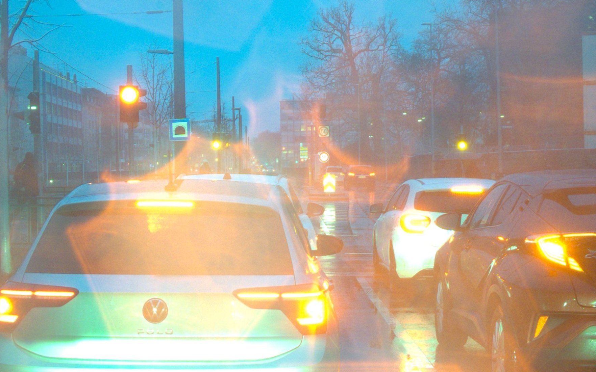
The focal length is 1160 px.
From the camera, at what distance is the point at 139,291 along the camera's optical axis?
202 inches

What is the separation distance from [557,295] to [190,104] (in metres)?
25.6

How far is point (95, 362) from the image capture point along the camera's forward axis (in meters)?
5.13

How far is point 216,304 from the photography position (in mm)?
5160

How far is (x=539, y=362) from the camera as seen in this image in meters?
6.74

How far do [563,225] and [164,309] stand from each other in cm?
272

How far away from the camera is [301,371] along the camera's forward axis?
5170 mm

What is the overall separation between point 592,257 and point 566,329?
440 millimetres

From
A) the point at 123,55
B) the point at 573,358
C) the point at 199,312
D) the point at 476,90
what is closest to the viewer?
the point at 199,312

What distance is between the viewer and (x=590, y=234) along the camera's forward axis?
22.2ft

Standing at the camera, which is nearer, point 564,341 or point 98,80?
point 564,341

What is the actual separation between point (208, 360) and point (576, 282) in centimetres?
261

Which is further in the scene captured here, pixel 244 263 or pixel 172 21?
pixel 172 21

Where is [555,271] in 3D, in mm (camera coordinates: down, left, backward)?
(498, -1514, -6812)

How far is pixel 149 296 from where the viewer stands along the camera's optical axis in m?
5.18

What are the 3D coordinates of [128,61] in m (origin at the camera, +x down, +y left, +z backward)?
(-3.36, 4.62, -31.42)

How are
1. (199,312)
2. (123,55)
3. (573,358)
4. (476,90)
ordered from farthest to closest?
(123,55) > (476,90) > (573,358) > (199,312)

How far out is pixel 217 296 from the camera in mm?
5159

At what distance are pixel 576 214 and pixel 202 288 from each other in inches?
103

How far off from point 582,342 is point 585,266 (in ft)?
1.44

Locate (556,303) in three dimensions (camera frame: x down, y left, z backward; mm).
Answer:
(677, -1503, -6745)

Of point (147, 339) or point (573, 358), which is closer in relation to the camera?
point (147, 339)

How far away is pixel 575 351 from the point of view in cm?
666
